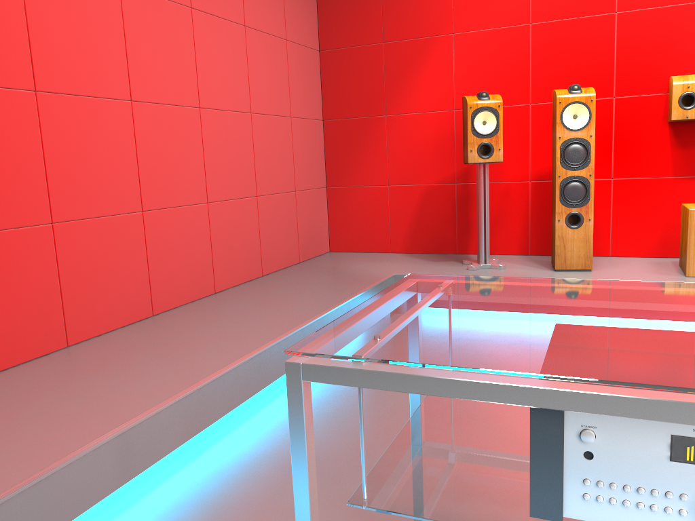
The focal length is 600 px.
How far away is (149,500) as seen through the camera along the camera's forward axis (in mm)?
1732

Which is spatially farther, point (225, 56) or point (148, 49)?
point (225, 56)

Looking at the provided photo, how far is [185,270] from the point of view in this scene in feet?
10.1

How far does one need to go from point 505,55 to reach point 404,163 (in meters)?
0.98

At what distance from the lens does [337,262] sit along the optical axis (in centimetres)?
416

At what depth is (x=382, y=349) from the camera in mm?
782

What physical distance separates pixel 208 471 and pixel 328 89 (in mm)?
3230

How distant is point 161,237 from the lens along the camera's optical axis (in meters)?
2.92

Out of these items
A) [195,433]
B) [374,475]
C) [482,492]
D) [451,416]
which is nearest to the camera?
[482,492]

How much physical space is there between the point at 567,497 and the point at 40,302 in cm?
214

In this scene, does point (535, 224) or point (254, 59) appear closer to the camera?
point (254, 59)

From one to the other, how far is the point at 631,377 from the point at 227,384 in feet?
5.30

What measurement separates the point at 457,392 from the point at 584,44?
3637 millimetres

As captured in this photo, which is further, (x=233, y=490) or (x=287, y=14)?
(x=287, y=14)

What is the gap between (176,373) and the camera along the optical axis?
2.05 meters

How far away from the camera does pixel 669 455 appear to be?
2.20 feet

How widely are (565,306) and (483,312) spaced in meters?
0.13

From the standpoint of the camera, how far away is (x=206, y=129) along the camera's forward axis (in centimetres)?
322

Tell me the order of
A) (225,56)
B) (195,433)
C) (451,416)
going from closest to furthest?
(451,416) → (195,433) → (225,56)

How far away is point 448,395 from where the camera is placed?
72 centimetres

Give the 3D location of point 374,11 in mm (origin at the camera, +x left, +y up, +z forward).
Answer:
(-188, 1751, 4226)

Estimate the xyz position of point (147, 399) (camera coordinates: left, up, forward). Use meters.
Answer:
(0.61, -0.42, 1.83)

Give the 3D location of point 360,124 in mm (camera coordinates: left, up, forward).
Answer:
(-92, 997, 4408)
